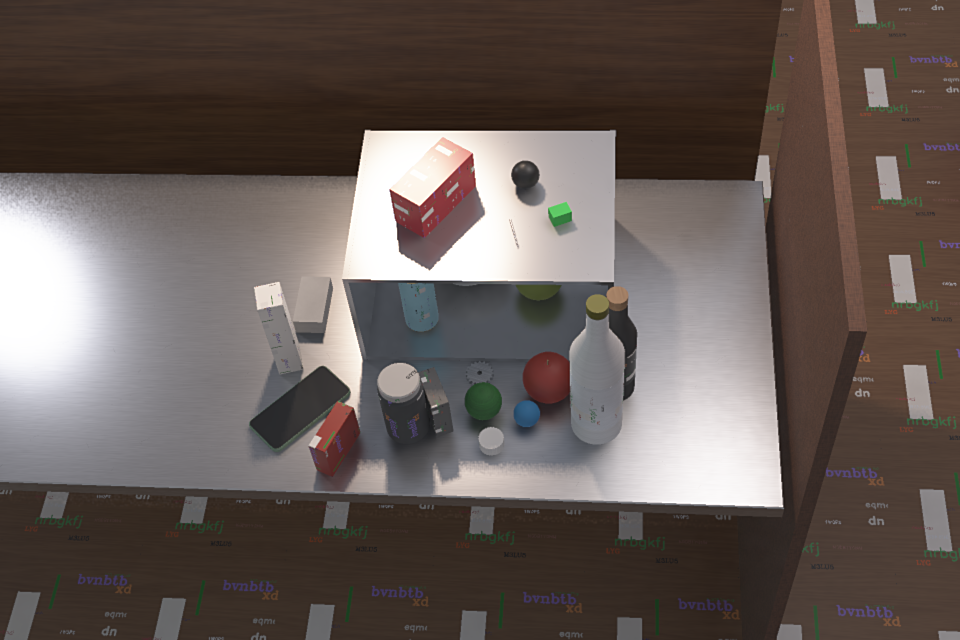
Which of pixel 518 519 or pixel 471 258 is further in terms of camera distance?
pixel 518 519

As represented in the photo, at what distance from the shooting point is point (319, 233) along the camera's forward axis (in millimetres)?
2234

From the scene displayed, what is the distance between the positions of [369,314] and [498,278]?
0.945 ft

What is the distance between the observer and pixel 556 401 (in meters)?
1.98

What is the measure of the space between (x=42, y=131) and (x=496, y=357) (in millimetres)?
1038

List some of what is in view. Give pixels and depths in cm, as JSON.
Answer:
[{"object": "ball", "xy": [525, 174], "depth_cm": 195.3}, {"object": "jar", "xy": [403, 403], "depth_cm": 189.2}]

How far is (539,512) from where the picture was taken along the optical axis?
2.79 m

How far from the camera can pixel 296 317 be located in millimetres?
2098

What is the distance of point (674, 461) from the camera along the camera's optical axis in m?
1.94

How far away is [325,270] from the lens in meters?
2.19

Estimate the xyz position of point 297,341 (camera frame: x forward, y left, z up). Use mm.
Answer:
(2072, 285, -34)

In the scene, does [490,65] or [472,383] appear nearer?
[472,383]

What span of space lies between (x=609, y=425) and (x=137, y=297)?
0.81 meters

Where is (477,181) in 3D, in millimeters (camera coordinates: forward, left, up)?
(2002, 4, 209)

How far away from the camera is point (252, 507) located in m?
2.84

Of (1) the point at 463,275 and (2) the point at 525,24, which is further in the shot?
(2) the point at 525,24

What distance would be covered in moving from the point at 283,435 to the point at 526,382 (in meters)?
0.37

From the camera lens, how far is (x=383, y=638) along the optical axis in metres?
2.65
